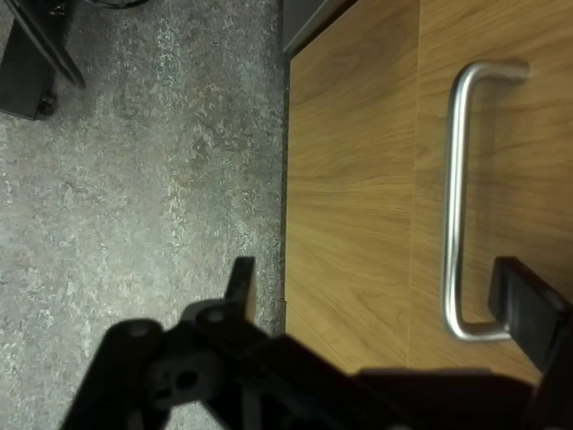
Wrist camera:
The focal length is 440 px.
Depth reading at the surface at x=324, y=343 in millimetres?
672mm.
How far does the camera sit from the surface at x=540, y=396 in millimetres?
78mm.
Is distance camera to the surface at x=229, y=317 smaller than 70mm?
Nope.
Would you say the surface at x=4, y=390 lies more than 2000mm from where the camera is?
Nope.
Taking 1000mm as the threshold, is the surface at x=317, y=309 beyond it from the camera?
Nope.
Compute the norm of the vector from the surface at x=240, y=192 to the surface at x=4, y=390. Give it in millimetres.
573mm.
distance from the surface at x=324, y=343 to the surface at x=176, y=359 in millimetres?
591mm.
